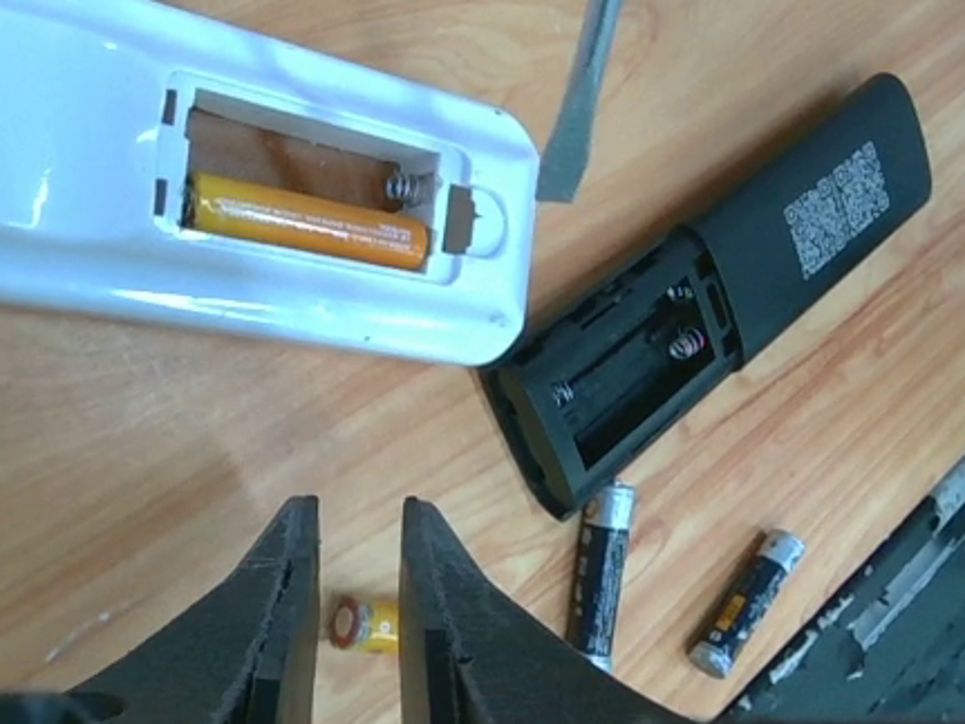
Q1. Which way, rightward or leftward in the camera's view, must the QR code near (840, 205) be slid to knock into the golden battery near (240, 209)? Format: JSON
A1. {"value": "leftward"}

Q2. Swiping the QR code away from the gripper: left or right, from the camera's view? Format: JSON
A2. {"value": "right"}

Q3. A helper must lay a rope straight from the camera to one object. Which requires the longest rope, the golden battery near (240, 209) or the QR code? Format: JSON
A3. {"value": "the QR code"}

Q4. In a depth image where larger numbers mean farther from the camera, which would have the smaller value, the golden battery near (240, 209) or the QR code? Format: JSON
A4. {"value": "the golden battery"}

